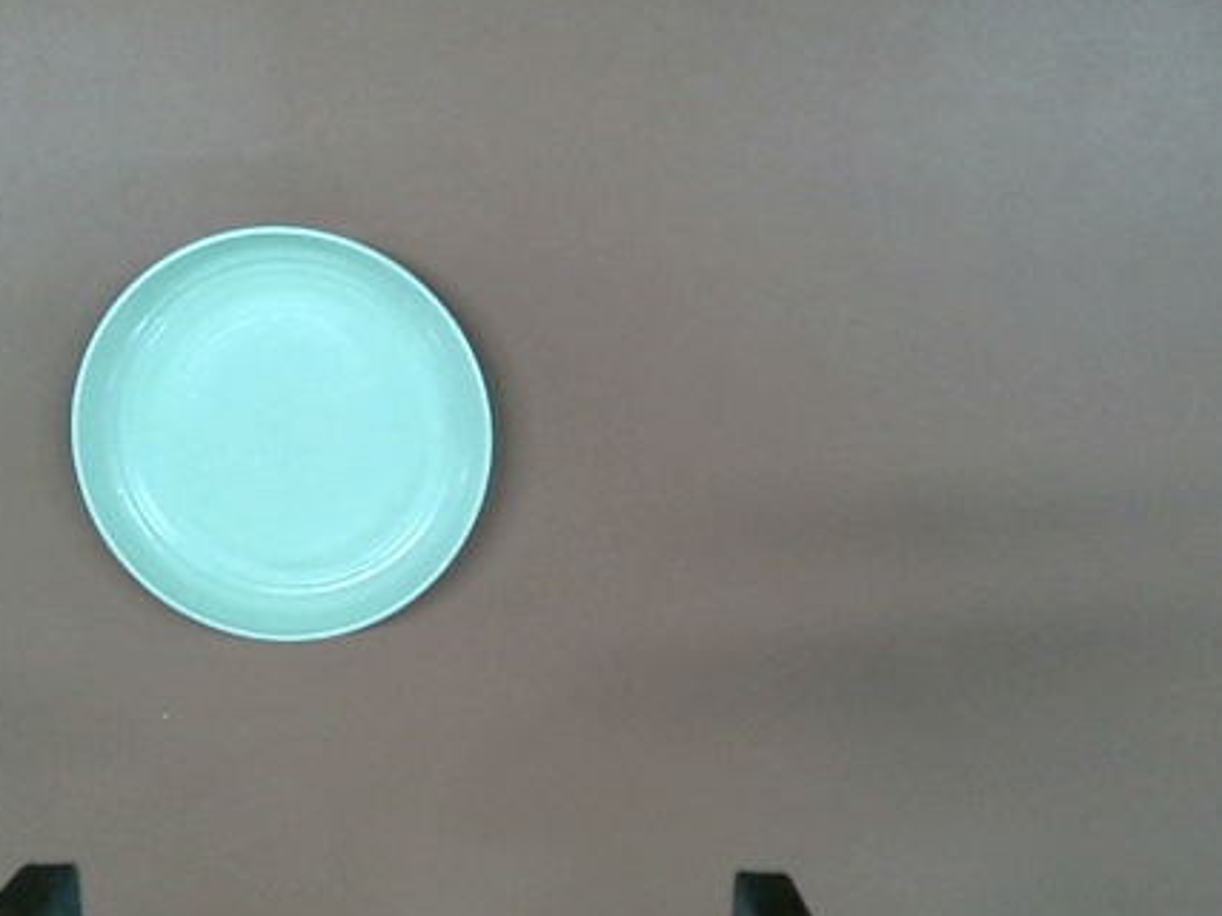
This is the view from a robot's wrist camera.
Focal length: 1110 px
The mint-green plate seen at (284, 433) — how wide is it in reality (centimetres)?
20.1

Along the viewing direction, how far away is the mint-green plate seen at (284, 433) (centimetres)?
54.3

